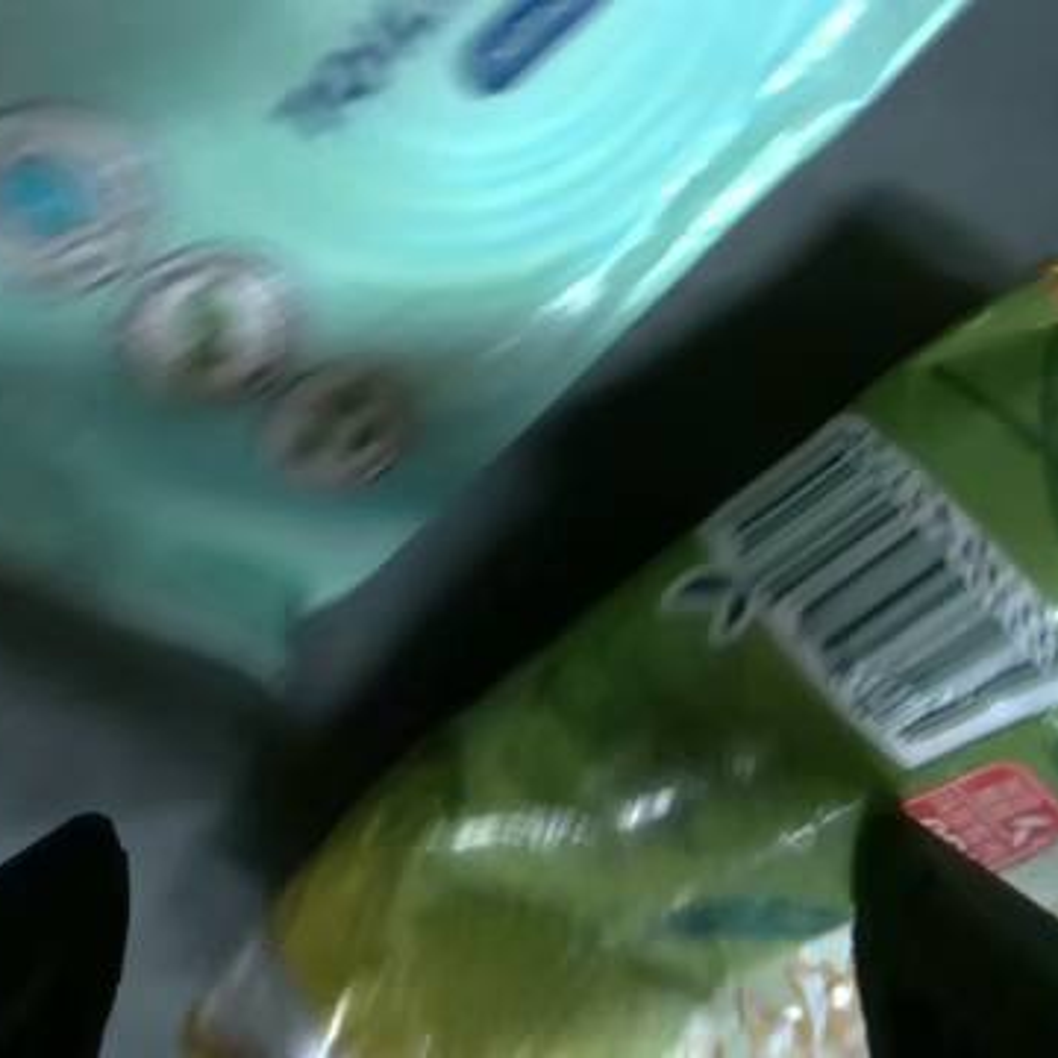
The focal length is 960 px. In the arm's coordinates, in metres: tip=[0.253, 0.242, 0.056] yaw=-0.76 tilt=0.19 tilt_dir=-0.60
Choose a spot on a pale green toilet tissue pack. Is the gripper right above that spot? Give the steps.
Pale green toilet tissue pack: at (456, 166)
Spot straight below the gripper: (467, 867)
Offset right in the picture ≈ 0.004 m
Offset up in the picture ≈ 0.064 m
Picture right, in the arm's axes = (cos(yaw), sin(yaw)) = (cos(-0.76), sin(-0.76)) = (0.725, -0.689)
Picture up, in the arm's axes = (-sin(yaw), cos(yaw)) = (0.689, 0.725)
Move = offset right × picture right + offset up × picture up = 0.004 × (0.725, -0.689) + 0.064 × (0.689, 0.725) = (0.047, 0.044) m
New position = tip + move = (0.253, 0.242) + (0.047, 0.044) = (0.300, 0.286) m
Length of the move = √(0.047² + 0.044²) = 0.064 m
Lined up (within 0.02 m)? 0.064 ≥ 0.02, so no
